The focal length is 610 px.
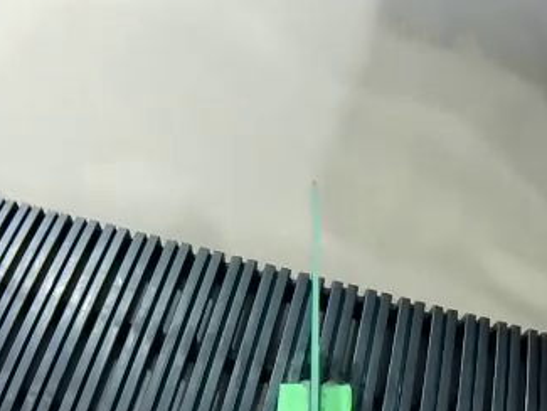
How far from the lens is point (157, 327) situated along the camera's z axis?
24.9cm

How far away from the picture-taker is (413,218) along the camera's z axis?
0.316 metres

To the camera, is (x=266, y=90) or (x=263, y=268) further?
(x=266, y=90)

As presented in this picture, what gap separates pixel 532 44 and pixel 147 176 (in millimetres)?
309

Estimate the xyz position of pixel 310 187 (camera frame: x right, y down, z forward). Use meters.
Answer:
(0.020, -0.010, 0.324)

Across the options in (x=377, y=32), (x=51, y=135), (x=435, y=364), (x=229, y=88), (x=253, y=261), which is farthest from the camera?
(x=377, y=32)

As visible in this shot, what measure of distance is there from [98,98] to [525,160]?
0.266 meters

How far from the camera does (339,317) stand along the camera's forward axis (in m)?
0.258

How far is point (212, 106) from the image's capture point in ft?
1.179

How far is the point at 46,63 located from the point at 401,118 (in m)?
0.237

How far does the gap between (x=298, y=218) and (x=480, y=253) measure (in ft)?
0.321

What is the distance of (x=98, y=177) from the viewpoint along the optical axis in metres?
0.322

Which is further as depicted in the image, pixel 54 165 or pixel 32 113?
pixel 32 113

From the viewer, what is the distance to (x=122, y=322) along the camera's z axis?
249 mm

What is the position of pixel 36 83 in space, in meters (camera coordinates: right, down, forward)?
(-0.155, -0.081, 0.370)

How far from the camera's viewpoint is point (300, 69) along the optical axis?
0.386 m

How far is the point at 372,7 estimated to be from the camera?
43.9cm

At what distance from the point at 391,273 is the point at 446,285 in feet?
0.095

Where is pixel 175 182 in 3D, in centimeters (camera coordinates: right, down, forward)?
(-5.3, -1.3, 32.2)

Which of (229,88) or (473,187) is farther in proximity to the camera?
(229,88)

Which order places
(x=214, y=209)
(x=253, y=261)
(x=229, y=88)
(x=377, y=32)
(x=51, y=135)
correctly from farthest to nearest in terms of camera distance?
(x=377, y=32), (x=229, y=88), (x=51, y=135), (x=214, y=209), (x=253, y=261)

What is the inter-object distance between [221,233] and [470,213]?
136 mm

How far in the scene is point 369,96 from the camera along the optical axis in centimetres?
37.3
